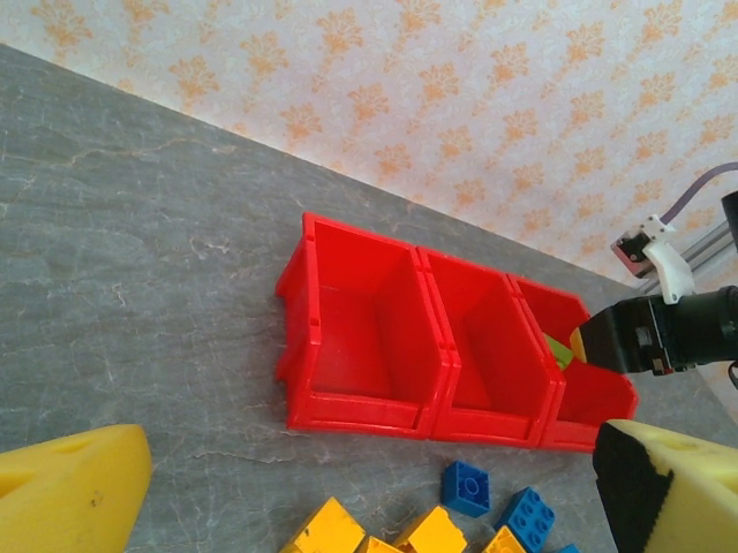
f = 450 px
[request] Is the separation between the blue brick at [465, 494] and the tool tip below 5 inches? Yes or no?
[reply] No.
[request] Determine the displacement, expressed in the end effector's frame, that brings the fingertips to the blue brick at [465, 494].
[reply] 3.0 inches right, 9.5 inches down, 7.1 inches forward.
